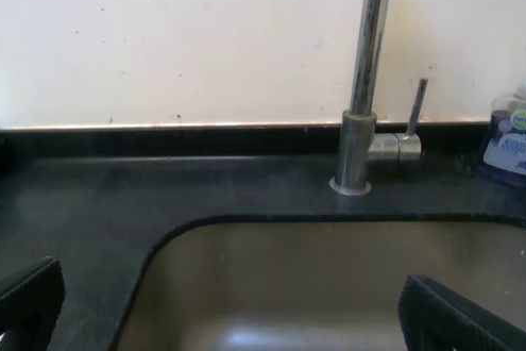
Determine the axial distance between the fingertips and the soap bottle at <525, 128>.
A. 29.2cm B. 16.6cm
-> A.
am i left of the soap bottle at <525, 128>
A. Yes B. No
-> A.
